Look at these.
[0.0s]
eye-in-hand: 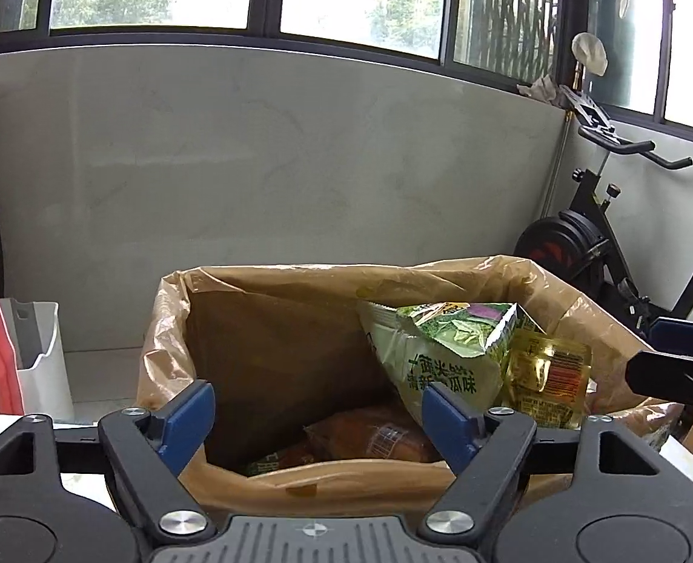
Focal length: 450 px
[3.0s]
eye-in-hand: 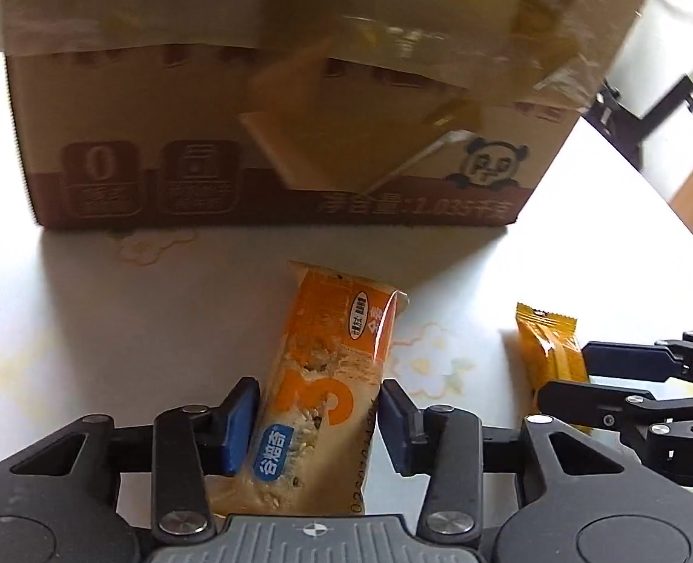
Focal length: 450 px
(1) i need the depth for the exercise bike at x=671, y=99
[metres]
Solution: 1.04 meters
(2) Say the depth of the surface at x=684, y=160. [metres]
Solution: 1.17 meters
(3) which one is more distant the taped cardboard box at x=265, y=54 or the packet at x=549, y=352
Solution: the packet
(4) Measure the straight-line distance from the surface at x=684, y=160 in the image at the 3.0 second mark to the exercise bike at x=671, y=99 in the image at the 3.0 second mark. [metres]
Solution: 0.24 meters
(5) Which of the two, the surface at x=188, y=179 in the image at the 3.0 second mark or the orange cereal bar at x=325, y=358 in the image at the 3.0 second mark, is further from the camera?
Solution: the surface at x=188, y=179 in the image at the 3.0 second mark
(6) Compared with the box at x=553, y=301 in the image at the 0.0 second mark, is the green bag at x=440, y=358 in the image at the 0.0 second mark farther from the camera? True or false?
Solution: false
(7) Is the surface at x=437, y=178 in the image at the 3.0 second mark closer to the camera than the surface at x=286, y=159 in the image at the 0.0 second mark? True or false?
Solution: true
